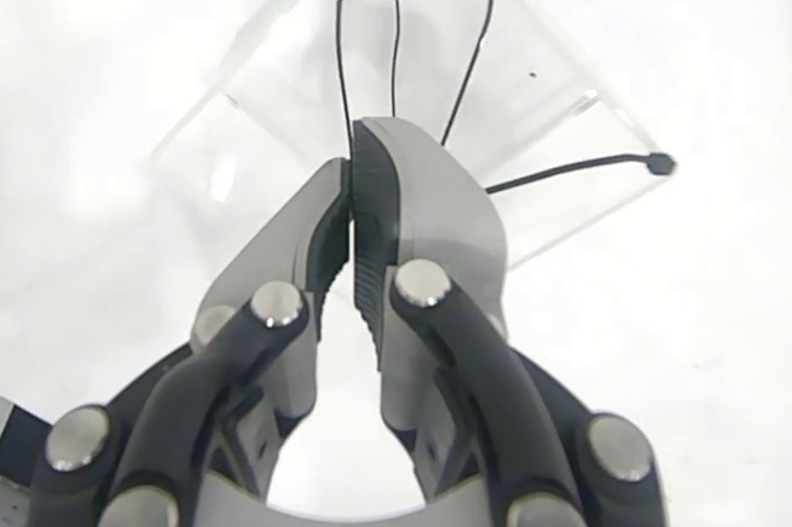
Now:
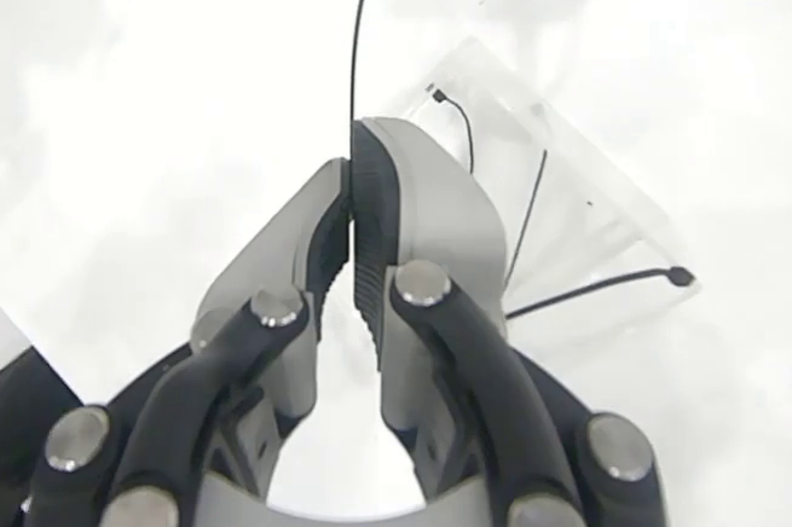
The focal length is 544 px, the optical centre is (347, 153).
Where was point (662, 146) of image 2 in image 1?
[633, 4]
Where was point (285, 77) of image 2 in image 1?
out of view
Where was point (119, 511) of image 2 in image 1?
on the gripper
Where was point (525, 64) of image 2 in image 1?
out of view
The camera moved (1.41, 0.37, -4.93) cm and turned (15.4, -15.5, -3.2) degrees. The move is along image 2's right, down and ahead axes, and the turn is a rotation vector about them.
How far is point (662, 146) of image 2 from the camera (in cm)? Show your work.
Match in image 1: (633, 4)
Lens distortion: small
Corrected for the turn = (633, 4) rotated by (-15.4, 15.5, 3.2) degrees = (848, 163)
Parallax in x = 848 - 662 = 186 px
Pixels from centre = 848 - 347 = 501 px
Depth = (focal length * move right - pixels from centre * move ahead) / parallax = (544 * 1.41 - 501 * (-4.93)) / 186 = (767.04 - (-2469.93)) / 186 = 3236.97 / 186 = 17.4 cm
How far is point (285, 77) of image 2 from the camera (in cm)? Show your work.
Match in image 1: out of view, so can't triangulate
Depth by eye ~ 21.8 cm
